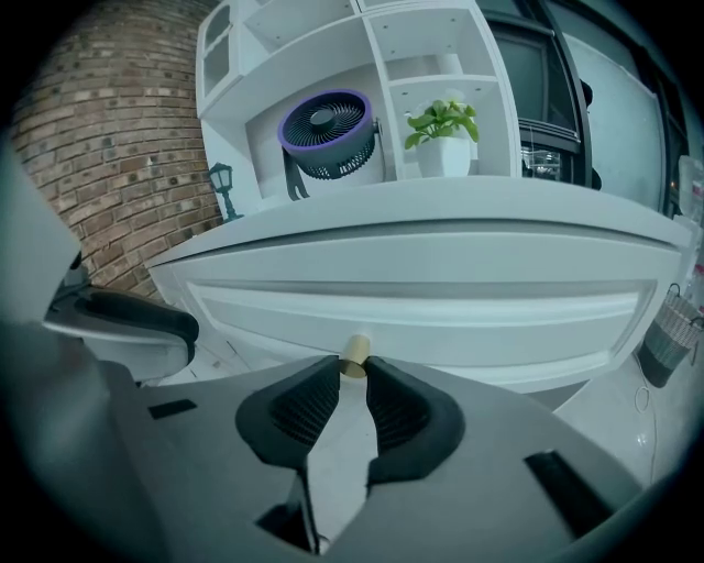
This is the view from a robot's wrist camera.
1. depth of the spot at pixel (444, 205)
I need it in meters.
0.071m
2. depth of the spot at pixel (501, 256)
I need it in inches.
2.9in
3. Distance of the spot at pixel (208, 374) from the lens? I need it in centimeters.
36.4cm
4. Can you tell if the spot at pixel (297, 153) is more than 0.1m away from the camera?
Yes
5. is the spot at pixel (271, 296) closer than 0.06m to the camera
No
